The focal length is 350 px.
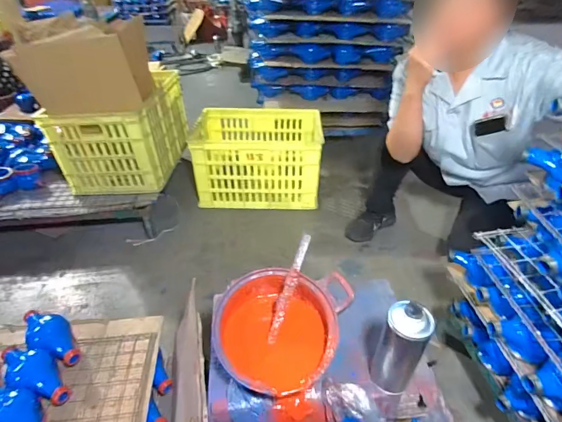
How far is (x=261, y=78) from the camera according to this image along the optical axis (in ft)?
5.885

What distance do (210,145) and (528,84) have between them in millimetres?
1006

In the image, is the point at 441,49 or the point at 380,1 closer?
the point at 441,49

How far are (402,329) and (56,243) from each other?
129.2cm

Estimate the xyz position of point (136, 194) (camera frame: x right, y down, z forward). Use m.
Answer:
(-0.542, -0.062, 1.313)

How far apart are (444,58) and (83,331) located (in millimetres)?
1167

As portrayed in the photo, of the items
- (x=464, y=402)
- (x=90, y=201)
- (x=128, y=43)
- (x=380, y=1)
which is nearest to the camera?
(x=464, y=402)

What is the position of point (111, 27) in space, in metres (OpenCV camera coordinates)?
(-0.493, -0.534, 1.021)

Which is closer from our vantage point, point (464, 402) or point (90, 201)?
point (464, 402)

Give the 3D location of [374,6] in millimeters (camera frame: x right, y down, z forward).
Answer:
(414, -903, 1544)

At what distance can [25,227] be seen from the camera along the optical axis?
128.8 centimetres

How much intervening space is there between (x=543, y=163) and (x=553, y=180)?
1.32 inches

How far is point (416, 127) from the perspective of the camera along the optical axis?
0.928m

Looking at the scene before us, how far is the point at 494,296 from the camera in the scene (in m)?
0.758

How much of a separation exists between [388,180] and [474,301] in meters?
0.575

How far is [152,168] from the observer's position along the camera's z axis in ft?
4.159

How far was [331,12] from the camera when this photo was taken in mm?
1573

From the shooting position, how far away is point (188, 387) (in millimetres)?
692

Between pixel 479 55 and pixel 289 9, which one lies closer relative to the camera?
pixel 479 55

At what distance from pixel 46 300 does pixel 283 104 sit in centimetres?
135.1

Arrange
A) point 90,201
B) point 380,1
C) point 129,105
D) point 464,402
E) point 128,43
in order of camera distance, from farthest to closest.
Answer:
1. point 380,1
2. point 90,201
3. point 129,105
4. point 128,43
5. point 464,402

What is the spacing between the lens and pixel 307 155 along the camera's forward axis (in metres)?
1.376

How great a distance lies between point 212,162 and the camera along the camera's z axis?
4.499 feet
